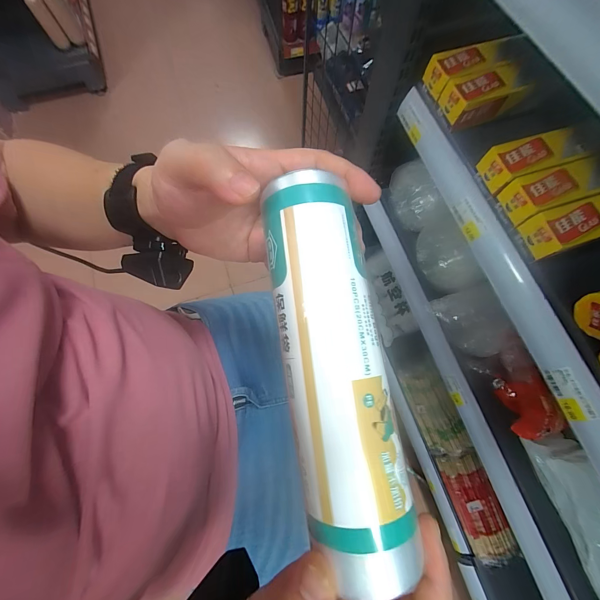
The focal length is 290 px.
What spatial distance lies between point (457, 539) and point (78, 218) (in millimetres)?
1064

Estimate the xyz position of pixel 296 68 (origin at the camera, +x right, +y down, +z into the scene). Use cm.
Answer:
(-2.0, -113.7, 141.1)

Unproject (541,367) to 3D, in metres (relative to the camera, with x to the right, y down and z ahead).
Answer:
(0.294, 0.083, 0.350)

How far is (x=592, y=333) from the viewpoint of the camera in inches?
12.45

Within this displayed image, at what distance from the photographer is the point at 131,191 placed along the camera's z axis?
22.6 cm

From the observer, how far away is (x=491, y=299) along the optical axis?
468 mm

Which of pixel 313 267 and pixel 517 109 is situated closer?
pixel 313 267

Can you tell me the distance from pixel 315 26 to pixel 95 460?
5.573 ft

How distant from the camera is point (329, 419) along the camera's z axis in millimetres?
135

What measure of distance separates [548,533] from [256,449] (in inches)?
21.00

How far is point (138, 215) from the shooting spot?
23.2cm

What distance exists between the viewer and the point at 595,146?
352 millimetres

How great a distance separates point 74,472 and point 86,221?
0.661ft

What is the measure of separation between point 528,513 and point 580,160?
0.59 m

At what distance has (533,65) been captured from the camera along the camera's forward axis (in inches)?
15.03

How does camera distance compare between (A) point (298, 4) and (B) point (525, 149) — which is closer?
(B) point (525, 149)

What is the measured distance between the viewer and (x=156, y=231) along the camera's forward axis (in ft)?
0.79

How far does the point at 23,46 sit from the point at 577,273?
6.452 ft

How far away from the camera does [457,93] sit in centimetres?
37.8

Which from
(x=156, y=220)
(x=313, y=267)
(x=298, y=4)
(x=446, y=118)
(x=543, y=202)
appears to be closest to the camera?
(x=313, y=267)

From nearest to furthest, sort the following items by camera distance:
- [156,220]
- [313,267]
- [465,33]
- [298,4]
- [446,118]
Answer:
[313,267], [156,220], [446,118], [465,33], [298,4]

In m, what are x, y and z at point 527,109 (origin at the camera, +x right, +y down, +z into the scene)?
(0.330, -0.276, 0.416)

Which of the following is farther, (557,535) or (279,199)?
(557,535)
